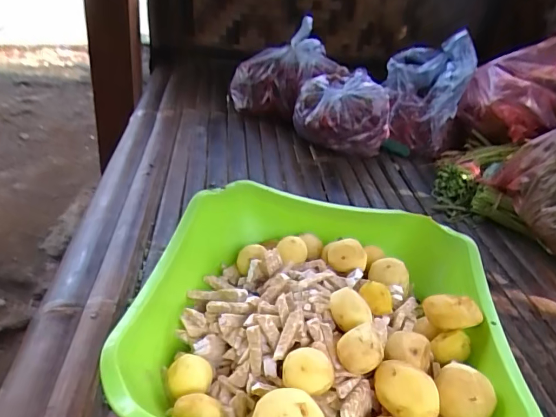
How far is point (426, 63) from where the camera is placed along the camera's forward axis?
0.837 metres

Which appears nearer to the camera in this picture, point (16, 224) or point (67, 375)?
point (67, 375)

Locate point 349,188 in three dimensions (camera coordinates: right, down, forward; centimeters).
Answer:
(11.5, -3.2, 70.2)

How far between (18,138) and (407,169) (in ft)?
5.630

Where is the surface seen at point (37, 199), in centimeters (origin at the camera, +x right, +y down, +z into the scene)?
(-82.0, -3.0, 148.6)

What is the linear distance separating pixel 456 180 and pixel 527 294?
0.204 meters

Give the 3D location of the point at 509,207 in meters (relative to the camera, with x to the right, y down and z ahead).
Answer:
(0.323, -0.001, 0.608)

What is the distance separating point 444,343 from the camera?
0.349m

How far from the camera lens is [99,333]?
39.2 centimetres

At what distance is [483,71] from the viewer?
73.2 cm

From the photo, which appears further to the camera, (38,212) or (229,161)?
(38,212)

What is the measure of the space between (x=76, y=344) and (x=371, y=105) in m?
0.555

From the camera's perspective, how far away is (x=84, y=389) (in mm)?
347

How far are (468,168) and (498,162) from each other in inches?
1.67

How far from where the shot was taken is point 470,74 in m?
0.773

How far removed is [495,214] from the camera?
617mm

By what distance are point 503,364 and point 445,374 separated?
0.154ft

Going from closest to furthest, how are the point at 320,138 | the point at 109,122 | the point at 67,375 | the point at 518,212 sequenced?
1. the point at 67,375
2. the point at 518,212
3. the point at 320,138
4. the point at 109,122

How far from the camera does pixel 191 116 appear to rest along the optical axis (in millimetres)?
870

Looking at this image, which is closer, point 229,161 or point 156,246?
point 156,246

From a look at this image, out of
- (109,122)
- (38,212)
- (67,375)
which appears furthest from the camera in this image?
(38,212)

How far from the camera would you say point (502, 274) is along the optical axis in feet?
1.750

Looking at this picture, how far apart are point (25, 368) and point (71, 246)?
16.8 centimetres
